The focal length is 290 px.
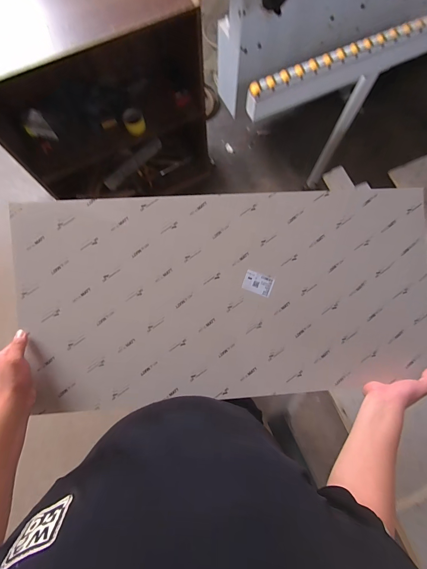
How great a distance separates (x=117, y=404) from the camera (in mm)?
569

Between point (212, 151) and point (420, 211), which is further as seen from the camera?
point (212, 151)

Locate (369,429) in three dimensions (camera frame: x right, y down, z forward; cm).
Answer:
(27.5, 25.7, 48.6)

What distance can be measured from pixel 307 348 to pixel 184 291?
0.28 meters

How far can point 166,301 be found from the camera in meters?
0.58

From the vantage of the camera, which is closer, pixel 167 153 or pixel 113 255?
pixel 113 255

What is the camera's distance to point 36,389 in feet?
1.84

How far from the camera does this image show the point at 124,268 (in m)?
0.58

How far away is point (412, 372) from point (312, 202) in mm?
419

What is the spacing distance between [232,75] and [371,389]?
1.51 metres

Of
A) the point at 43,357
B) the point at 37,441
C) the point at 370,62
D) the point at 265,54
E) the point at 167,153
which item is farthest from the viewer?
the point at 167,153

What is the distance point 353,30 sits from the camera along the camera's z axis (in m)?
1.46

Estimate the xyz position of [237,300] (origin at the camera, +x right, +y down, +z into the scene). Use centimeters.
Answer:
(5.0, 3.5, 58.4)

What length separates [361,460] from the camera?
0.45 metres

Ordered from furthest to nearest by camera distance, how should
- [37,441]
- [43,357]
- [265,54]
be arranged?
1. [265,54]
2. [37,441]
3. [43,357]

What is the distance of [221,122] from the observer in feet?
6.23

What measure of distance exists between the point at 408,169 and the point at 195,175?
1.13m

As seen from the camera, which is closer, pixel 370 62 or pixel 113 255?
pixel 113 255

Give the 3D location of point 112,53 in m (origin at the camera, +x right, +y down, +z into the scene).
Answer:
(-0.401, -0.918, 1.205)

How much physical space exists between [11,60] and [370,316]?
1255mm

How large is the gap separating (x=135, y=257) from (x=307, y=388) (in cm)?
44.1

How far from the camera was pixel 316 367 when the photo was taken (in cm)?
58.6

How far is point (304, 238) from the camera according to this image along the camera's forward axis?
59.2 cm
